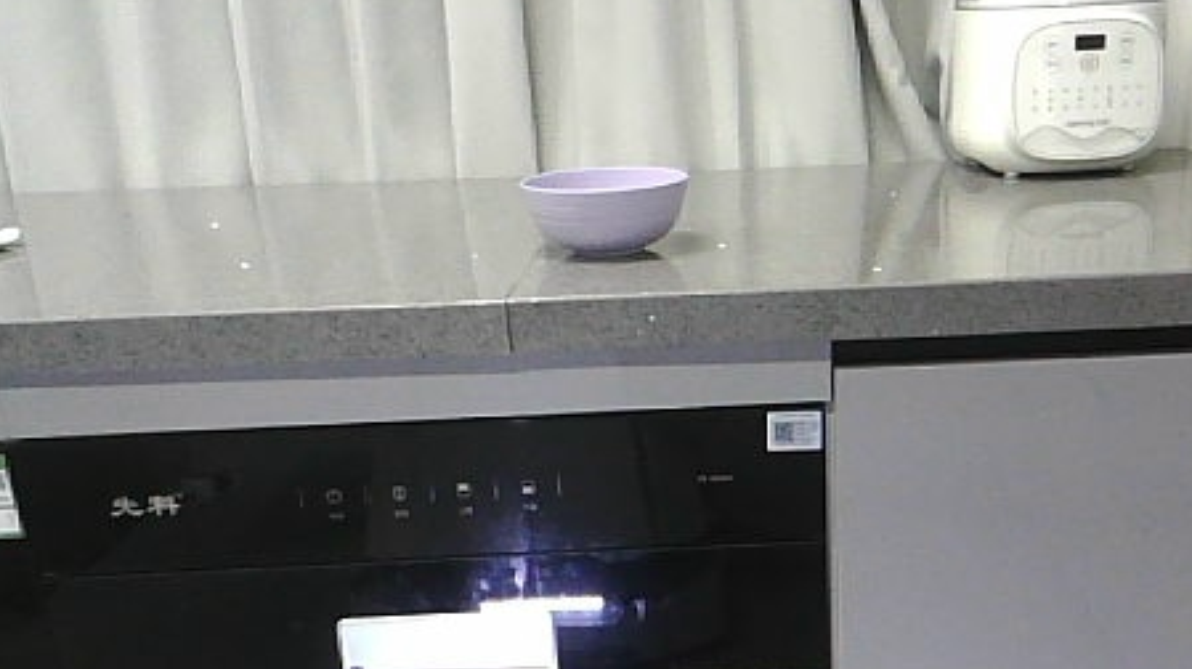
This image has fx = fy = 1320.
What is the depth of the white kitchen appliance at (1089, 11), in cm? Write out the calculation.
Real span ≈ 20.2 cm
Edges: (957, 11), (1164, 11)
Span in the image = 1164 - 957 = 207 px
Depth = focal length · real span / span in the image = 1320 · 20.2 / 207 = 128.8 cm
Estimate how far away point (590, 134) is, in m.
1.520
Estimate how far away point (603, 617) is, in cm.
101.6
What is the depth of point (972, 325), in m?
0.927
